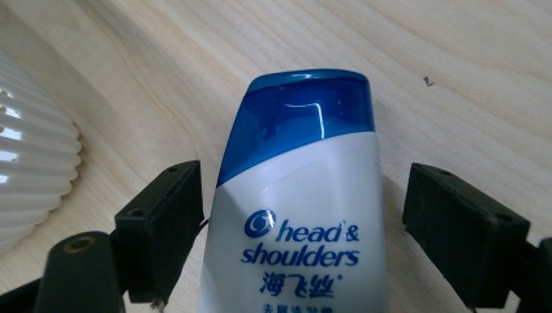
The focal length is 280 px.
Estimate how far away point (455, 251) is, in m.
0.070
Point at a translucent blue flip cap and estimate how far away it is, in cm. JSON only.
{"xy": [297, 116], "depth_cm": 8.6}
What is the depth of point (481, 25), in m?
0.119
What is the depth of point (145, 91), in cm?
12.9
